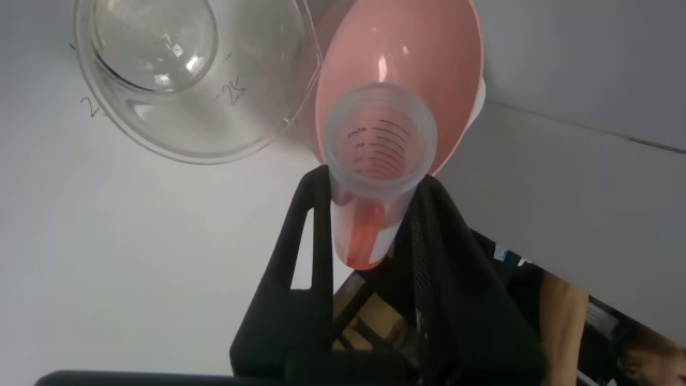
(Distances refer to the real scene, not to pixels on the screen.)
Straight-line distance, point [679, 199] to point [557, 63]: seven inches.
Of point [679, 199] and point [206, 94], nearest the camera position is point [206, 94].
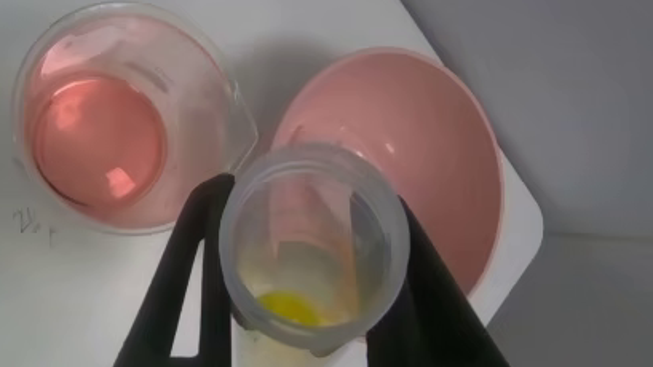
Straight-line distance, the pink bowl @ [414, 166] to point [427, 2]: four inches.
Of point [321, 102] and point [612, 149], nearest the camera position is point [321, 102].
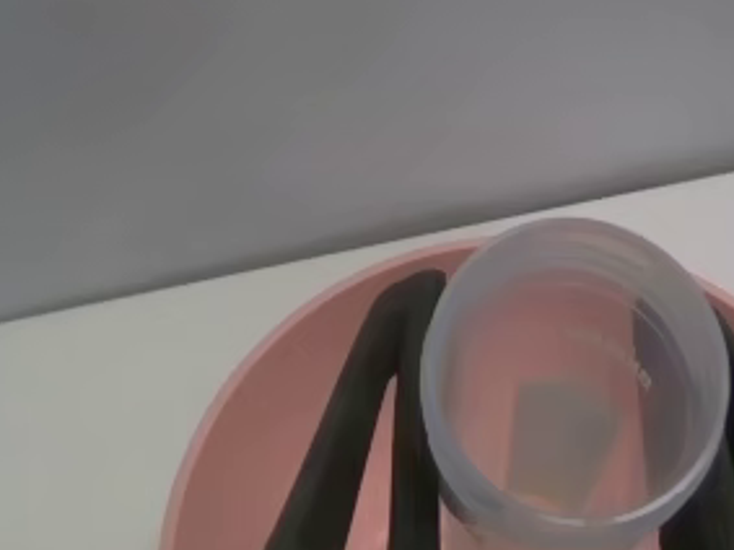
Straight-line distance, point [195, 361] to point [584, 24]: six inches.
Of point [81, 68] and point [195, 361], nearest the camera position is point [81, 68].
